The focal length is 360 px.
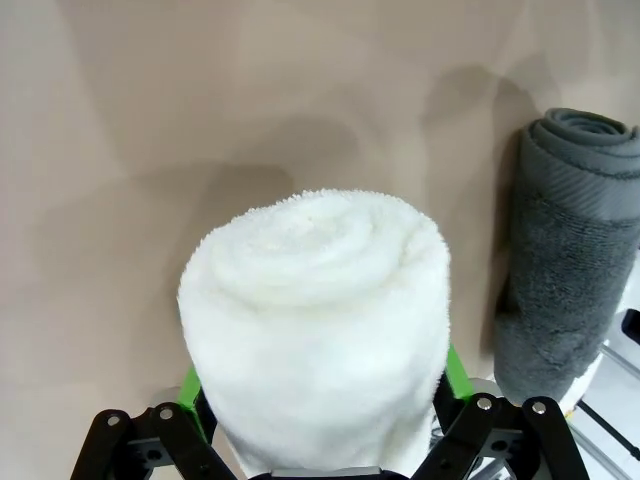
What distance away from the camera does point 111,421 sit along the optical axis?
8.3 centimetres

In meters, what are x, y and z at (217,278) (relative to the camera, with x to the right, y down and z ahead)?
(-0.026, 0.008, 0.088)

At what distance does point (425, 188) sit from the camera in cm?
16.1

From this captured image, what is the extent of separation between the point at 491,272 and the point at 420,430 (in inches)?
5.39

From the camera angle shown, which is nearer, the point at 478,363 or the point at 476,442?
the point at 476,442

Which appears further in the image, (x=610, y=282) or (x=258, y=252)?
(x=610, y=282)

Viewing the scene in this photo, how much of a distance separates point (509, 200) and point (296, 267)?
0.524 ft

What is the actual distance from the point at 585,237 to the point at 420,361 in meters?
0.116

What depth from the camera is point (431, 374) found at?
9.6 cm

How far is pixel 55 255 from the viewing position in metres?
0.106

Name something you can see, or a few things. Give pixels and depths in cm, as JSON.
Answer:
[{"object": "white towel", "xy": [314, 330], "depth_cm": 7.7}, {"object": "grey roll", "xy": [566, 250], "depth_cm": 14.9}]

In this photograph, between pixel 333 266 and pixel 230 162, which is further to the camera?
pixel 230 162

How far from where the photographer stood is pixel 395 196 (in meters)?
0.155

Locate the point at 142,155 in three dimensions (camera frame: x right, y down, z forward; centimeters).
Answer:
(-5.8, -3.0, 10.8)

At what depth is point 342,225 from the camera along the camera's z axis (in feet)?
0.309

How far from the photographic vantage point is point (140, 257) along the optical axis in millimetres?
121

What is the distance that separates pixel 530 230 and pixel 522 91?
76mm

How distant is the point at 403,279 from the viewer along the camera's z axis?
0.274 feet
